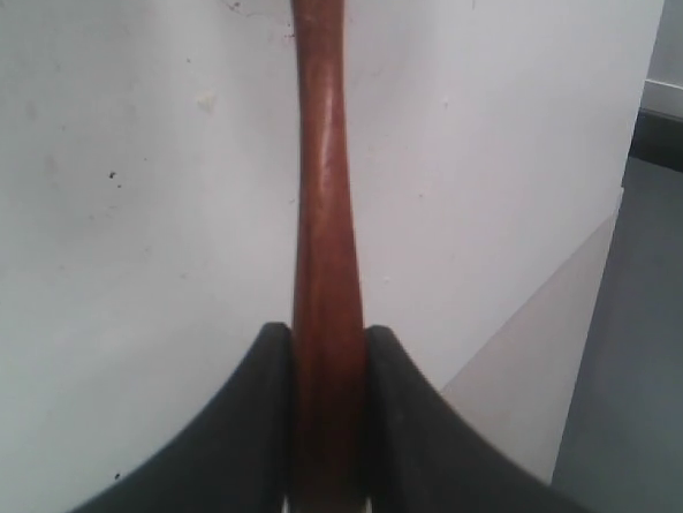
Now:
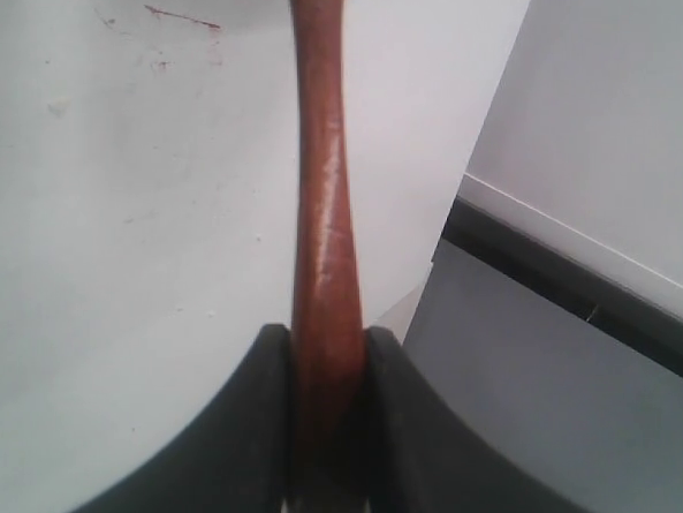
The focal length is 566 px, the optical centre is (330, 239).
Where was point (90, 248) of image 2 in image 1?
[262, 232]
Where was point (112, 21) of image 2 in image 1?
[237, 4]
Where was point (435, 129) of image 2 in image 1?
[603, 33]
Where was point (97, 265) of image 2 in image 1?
[271, 248]
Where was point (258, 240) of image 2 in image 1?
[421, 197]
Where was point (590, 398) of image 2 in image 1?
out of view
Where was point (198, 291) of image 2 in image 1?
[370, 258]
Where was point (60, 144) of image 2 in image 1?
[216, 138]
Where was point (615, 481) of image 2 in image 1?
out of view
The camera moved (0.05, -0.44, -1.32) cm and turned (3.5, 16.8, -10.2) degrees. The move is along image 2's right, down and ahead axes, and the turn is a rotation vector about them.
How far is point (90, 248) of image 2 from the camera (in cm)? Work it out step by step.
Match in image 1: (262, 232)
Lens distortion: small
With the camera's turn undone = (262, 232) rotated by (-3.5, -16.8, 10.2) degrees = (82, 239)
Shift in y = 239 − 248 = -9 px, too small to triangulate
Estimated depth ≈ 28.8 cm
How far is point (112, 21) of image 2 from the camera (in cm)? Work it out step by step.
Match in image 1: (237, 4)
Lens distortion: small
With the camera's turn undone = (237, 4) rotated by (-3.5, -16.8, 10.2) degrees = (103, -3)
Shift in y = -3 − 21 = -24 px
Pixels from centre = -3 − 239 = -242 px
Depth = (focal length × move down − pixels from centre × move ahead) / shift = (566 × (-0.44) − (-242) × (-1.32)) / (-24) = (-249.04 − 319.44) / (-24) = -568.48 / (-24) = 23.7 cm
